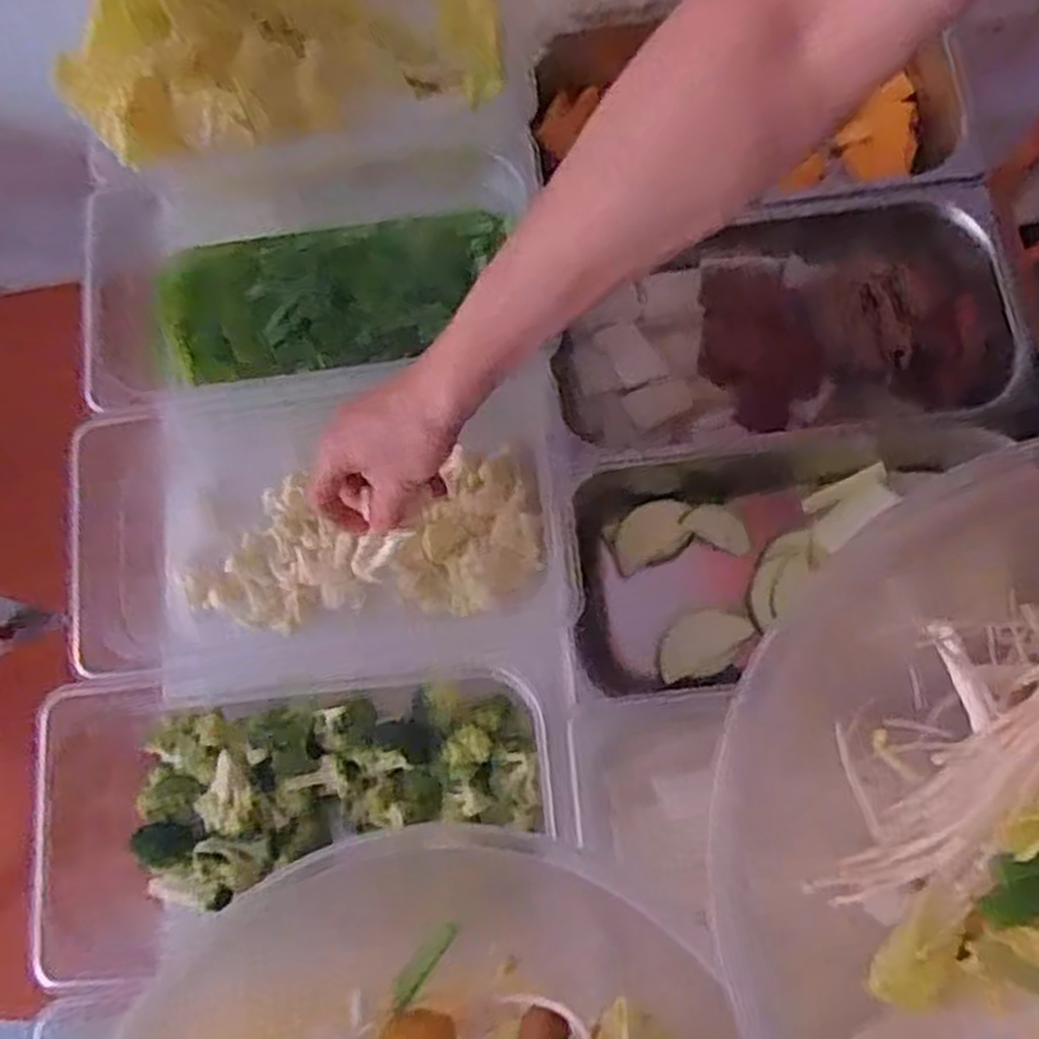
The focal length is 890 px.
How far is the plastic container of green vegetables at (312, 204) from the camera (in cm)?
64.5
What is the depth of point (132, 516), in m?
0.561
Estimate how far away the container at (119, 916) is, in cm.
56.2
